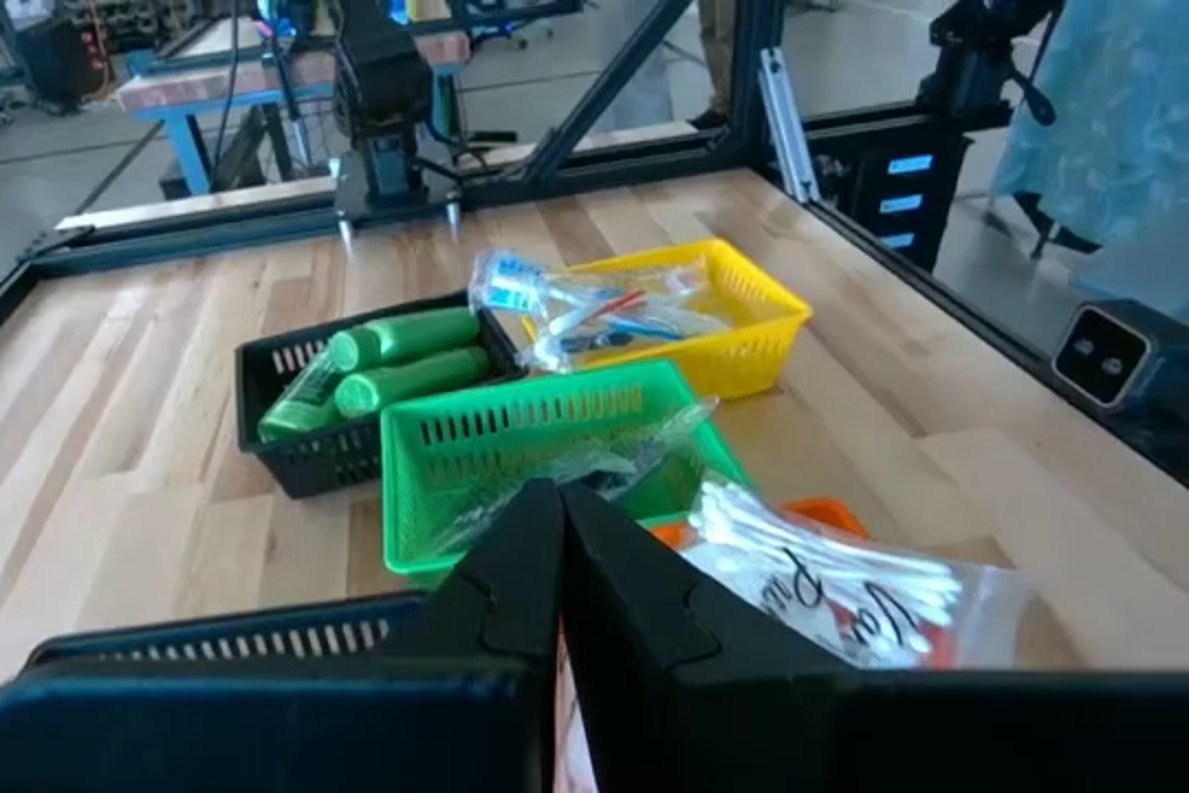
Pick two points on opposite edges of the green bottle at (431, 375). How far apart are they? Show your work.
True size ≈ 9.3 cm
Opposite edges: (335, 400), (487, 362)
Apparent size = sqrt((487 - 335)^2 + (400 - 362)^2) = 157 px
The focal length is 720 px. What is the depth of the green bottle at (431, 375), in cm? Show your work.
Distance = focal length * true size / apparent size = 720 * 9.3 / 157 = 42.6 cm
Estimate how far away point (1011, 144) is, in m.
2.47
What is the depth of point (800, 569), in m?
0.24
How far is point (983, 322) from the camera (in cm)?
46.4
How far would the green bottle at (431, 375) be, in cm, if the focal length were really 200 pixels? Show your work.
Distance = focal length * true size / apparent size = 200 * 9.3 / 157 = 11.8 cm
